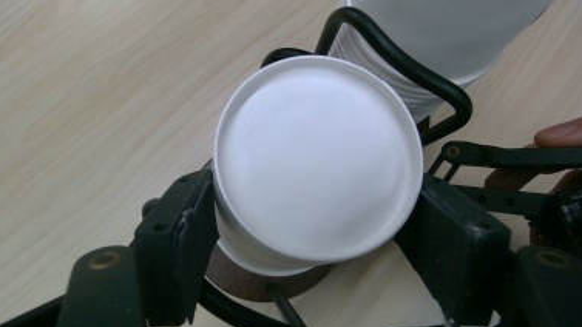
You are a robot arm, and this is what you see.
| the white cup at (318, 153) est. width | 5 cm |
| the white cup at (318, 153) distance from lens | 9 cm |
